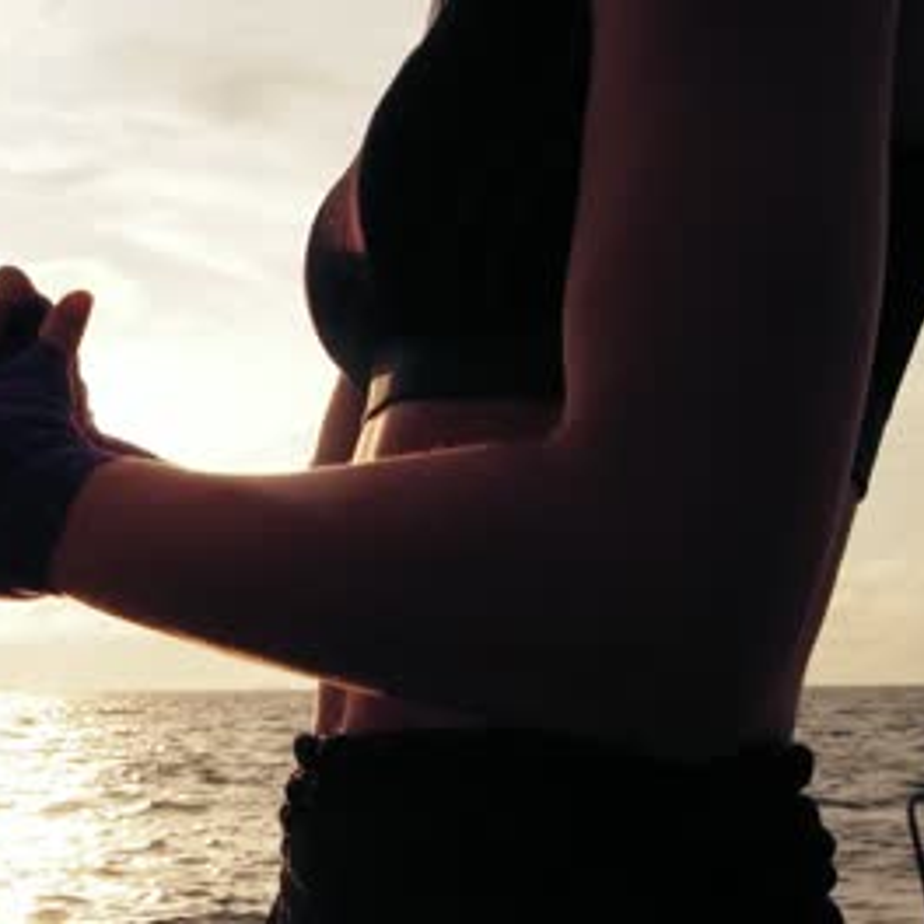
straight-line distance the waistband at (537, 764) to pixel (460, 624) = 10 centimetres
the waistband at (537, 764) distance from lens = 89 centimetres
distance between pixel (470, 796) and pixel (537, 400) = 15 centimetres
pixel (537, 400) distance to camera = 93 centimetres
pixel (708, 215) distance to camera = 81 centimetres
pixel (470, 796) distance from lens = 91 centimetres
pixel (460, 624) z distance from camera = 82 centimetres
